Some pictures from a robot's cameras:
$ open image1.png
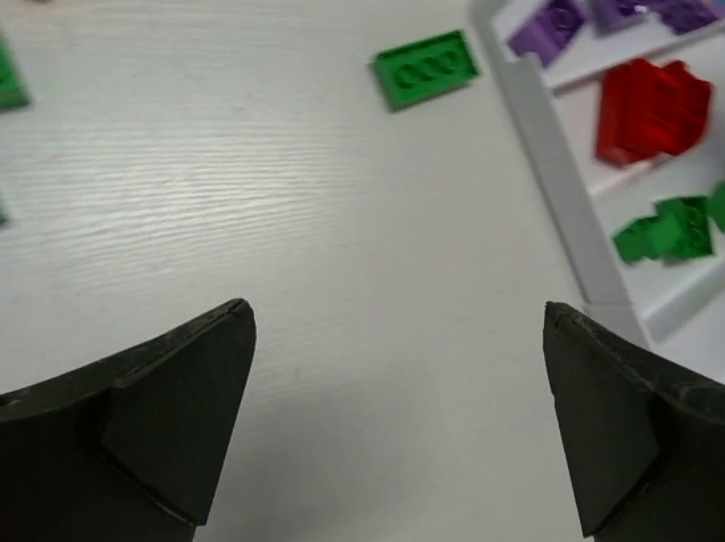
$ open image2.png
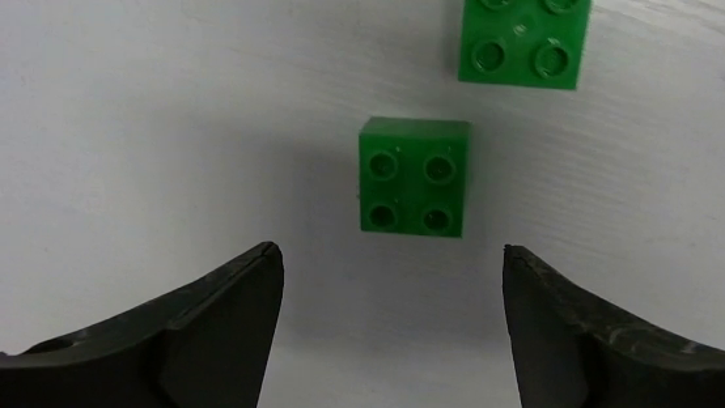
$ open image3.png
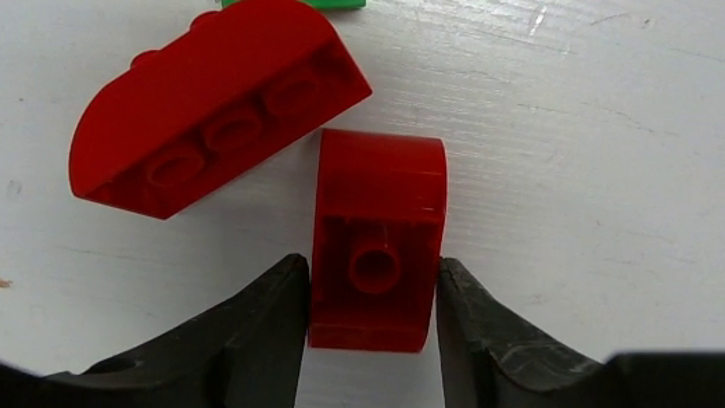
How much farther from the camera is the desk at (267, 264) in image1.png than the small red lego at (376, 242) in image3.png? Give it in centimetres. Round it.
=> 14cm
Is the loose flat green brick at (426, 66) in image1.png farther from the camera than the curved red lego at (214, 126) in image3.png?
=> yes
